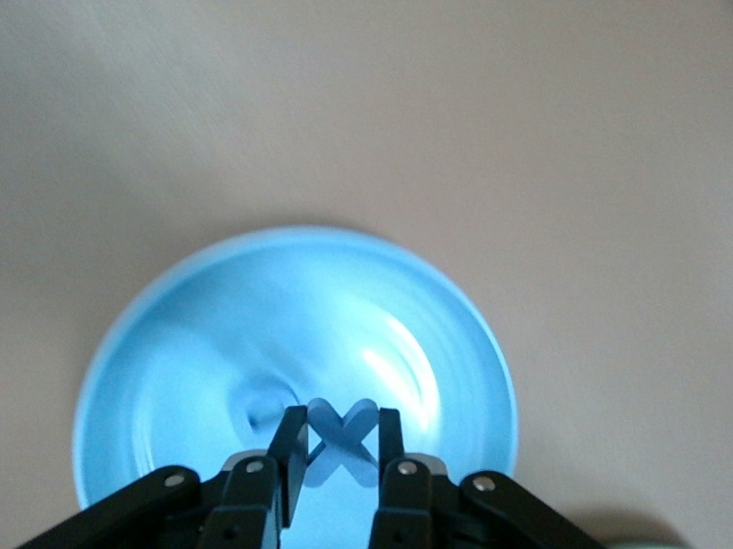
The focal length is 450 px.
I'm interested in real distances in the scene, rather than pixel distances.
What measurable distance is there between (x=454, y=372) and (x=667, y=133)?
176 mm

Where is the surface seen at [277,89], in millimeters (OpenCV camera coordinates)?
(-43, -88, 206)

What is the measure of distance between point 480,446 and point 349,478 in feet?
0.222

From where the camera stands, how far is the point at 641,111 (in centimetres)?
23.7

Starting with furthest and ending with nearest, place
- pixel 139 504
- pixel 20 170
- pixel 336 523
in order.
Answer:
pixel 336 523
pixel 20 170
pixel 139 504

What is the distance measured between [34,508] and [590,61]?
0.352 m

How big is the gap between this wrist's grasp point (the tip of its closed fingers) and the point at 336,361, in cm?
5.8

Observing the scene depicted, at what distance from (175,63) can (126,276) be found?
0.099 m

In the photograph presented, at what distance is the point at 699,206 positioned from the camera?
0.249m

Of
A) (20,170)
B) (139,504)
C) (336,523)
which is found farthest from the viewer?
(336,523)

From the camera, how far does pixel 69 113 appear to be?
193 mm

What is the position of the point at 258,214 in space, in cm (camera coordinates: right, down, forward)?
(-5.3, -3.1, 21.0)

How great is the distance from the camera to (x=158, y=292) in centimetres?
18.1

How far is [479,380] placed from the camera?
21.9cm

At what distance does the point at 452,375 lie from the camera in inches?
8.72

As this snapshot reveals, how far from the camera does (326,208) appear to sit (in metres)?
0.215

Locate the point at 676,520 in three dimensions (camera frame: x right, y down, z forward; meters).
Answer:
(0.185, 0.146, 0.267)

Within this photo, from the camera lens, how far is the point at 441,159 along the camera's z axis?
22.1cm

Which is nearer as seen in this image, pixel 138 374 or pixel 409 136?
pixel 138 374

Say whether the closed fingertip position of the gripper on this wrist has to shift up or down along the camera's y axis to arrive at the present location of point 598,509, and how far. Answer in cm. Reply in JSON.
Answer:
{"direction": "down", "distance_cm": 7.3}

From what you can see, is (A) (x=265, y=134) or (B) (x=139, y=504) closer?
(B) (x=139, y=504)

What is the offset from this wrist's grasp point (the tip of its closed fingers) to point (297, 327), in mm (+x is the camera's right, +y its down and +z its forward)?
(-24, -39, 48)

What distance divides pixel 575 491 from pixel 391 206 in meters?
0.194

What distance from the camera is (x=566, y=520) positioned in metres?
0.097

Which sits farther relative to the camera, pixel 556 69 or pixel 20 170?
pixel 556 69

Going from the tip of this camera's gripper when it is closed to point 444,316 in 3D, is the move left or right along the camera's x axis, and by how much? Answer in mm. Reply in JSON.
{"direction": "right", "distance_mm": 46}

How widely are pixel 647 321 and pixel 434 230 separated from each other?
137 mm
